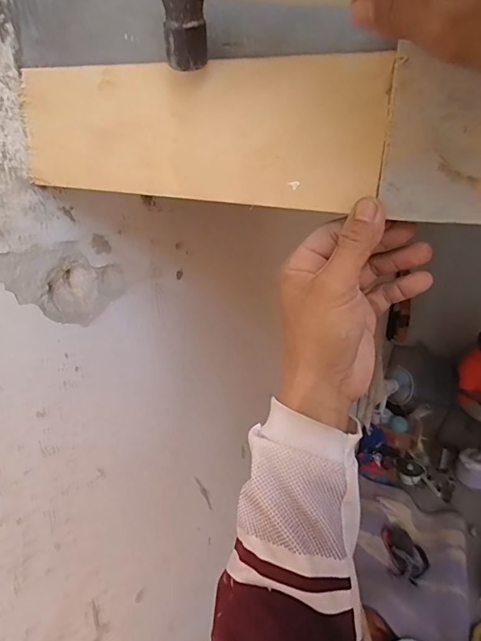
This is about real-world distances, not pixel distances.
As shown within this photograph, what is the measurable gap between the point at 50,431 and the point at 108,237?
21.8 cm

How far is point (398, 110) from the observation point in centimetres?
24.1

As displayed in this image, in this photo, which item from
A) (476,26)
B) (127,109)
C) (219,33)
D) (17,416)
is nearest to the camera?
(476,26)

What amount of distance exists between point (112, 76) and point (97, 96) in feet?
0.070

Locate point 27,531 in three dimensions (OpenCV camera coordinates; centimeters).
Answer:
(-22.0, 21.8, 43.5)

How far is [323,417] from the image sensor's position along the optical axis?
0.263 m

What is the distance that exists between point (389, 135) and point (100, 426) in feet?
1.454

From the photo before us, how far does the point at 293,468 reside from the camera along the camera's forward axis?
255 mm

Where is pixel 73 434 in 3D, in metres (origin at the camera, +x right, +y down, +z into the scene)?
(-0.188, 0.128, 0.475)

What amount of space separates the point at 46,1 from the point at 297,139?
230mm

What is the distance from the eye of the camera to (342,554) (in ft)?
0.841

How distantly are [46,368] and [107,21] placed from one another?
0.307 m

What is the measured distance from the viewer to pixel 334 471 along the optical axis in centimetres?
25.8

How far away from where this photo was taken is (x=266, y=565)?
0.249 meters

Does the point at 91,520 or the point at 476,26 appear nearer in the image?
the point at 476,26

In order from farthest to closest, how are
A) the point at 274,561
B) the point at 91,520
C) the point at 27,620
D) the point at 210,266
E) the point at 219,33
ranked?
the point at 210,266 → the point at 91,520 → the point at 27,620 → the point at 219,33 → the point at 274,561

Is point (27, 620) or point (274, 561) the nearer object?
point (274, 561)

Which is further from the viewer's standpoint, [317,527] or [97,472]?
[97,472]

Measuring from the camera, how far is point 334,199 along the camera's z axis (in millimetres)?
273

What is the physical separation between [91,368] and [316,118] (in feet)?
1.182

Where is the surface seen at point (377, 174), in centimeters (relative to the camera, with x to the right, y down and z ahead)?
(8.3, -8.9, 25.7)

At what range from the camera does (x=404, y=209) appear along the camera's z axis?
25.5 cm

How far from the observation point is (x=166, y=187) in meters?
0.321
